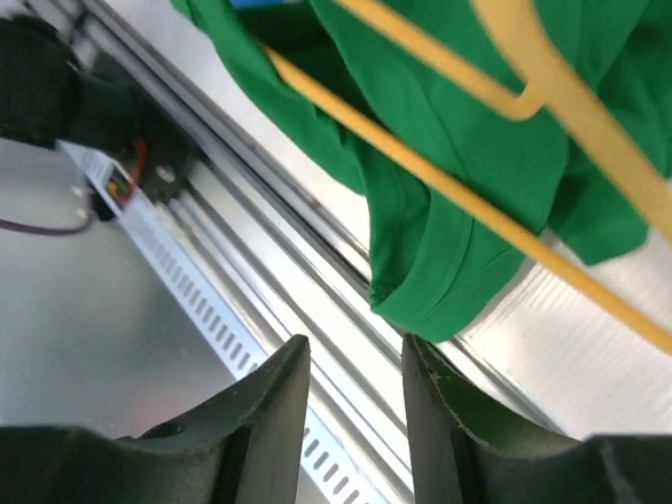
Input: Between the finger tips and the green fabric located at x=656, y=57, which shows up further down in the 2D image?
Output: the finger tips
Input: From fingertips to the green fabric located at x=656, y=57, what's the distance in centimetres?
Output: 18.7
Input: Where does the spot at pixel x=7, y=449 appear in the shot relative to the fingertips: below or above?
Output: below
